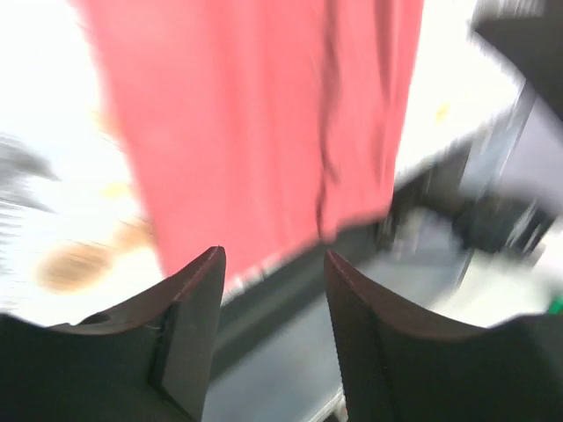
Operator: At what distance from the camera does pixel (53,91) appear? Round it. Tell me briefly.
Robot: Estimated at 16 cm.
Operator: Is pixel (40,262) set back farther from the camera than pixel (201,214)? Yes or no?
Robot: No.
Operator: please estimate depth for pixel (222,375)
Round it. Tell me briefly.
Robot: Roughly 39 cm from the viewpoint.
